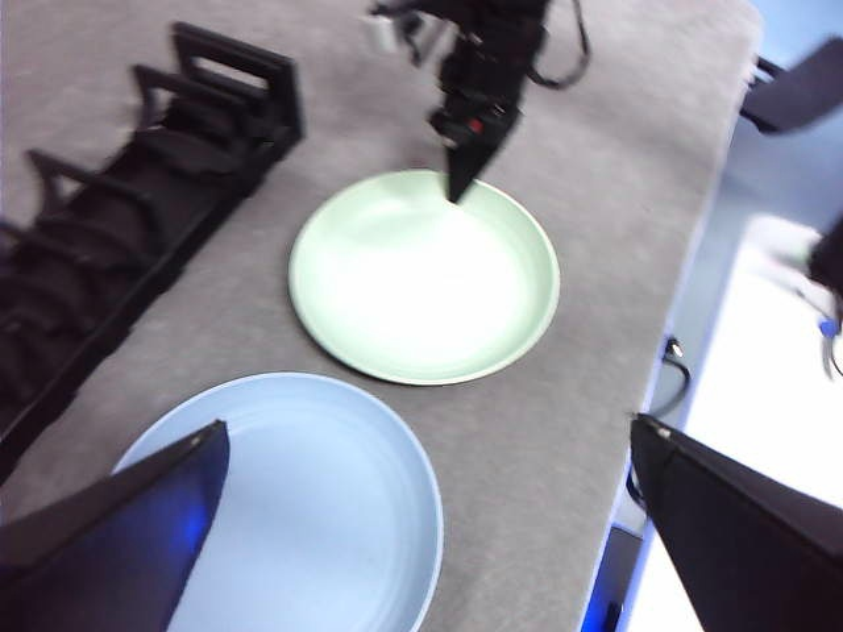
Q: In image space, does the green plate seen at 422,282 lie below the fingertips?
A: No.
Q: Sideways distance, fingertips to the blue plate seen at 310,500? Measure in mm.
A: 75 mm to the left to line up with the blue plate seen at 310,500.
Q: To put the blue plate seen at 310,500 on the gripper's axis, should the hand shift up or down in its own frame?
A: To aim directly at the blue plate seen at 310,500, the end effector must shift, in its own frame, down.
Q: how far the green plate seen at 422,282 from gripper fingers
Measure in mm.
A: About 342 mm straight-line.
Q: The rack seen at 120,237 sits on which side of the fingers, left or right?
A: Left, judging by the image.
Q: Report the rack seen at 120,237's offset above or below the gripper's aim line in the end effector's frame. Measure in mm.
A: For the arm to point straight at the rack seen at 120,237, its up/down shift in the gripper's own frame is 30 mm down.
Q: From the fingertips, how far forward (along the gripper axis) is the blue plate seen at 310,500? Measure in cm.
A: Close to 19.4 cm.
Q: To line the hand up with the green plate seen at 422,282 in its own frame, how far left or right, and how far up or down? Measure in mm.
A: To line the gripper up with the green plate seen at 422,282 in its own frame, it should move 8 mm to the left and 67 mm down.
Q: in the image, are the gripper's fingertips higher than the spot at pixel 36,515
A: Yes.
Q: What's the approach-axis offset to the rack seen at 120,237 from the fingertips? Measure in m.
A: 0.327 m or so.
